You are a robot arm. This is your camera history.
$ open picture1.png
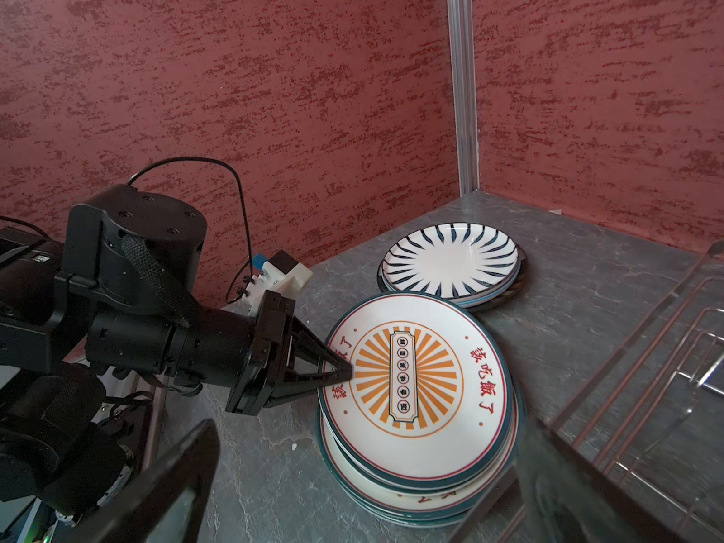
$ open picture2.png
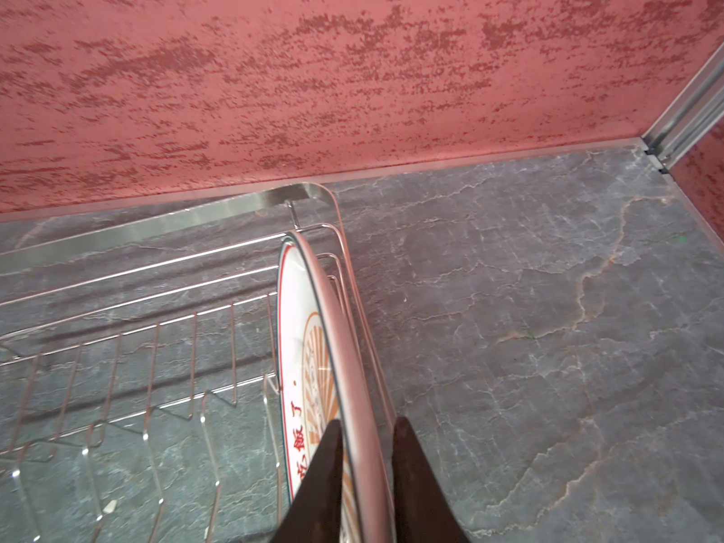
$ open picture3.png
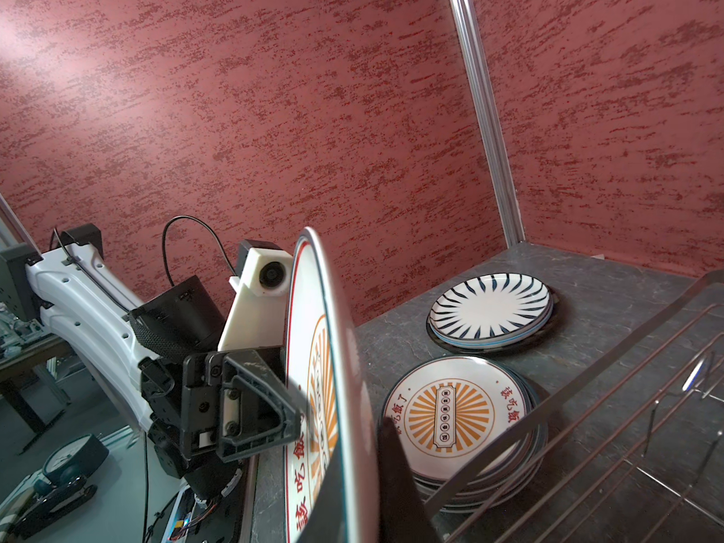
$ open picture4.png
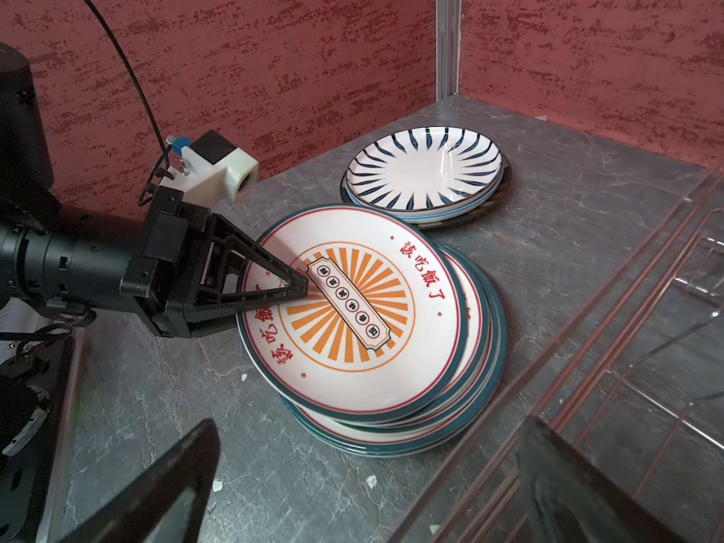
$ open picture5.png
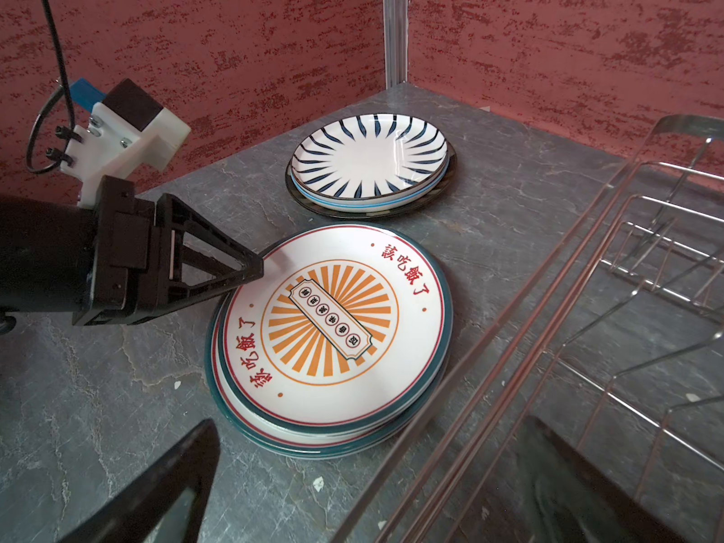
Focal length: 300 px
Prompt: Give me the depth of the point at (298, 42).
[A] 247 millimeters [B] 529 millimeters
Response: [B]

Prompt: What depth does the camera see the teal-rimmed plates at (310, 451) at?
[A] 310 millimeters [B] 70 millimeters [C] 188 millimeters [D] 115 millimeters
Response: [C]

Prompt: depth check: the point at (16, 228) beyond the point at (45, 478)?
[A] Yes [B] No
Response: [B]

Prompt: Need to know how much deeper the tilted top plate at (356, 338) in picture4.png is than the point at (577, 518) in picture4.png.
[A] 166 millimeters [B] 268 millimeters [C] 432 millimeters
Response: [A]

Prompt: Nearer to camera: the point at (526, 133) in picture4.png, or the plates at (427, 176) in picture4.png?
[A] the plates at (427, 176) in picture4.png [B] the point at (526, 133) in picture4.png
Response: [A]

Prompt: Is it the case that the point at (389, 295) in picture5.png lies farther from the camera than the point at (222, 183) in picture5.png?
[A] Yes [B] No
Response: [B]

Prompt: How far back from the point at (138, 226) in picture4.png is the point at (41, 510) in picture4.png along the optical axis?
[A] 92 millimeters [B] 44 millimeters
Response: [B]

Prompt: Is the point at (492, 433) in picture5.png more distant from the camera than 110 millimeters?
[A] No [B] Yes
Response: [B]

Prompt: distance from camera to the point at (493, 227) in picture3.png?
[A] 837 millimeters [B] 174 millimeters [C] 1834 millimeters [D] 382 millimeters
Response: [A]

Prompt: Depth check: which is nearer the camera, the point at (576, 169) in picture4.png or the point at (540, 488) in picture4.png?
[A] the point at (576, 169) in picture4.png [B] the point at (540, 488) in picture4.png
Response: [B]

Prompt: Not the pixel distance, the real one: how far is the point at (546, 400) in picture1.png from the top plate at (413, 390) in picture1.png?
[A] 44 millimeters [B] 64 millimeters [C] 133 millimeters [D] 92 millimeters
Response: [C]

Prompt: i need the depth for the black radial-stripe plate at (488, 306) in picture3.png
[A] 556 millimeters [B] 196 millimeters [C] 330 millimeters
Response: [A]

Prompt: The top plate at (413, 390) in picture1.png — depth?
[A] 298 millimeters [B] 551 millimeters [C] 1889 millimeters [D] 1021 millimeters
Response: [A]

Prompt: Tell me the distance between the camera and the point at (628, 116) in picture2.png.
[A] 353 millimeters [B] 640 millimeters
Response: [A]

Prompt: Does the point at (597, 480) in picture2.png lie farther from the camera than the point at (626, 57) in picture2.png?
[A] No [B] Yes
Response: [A]

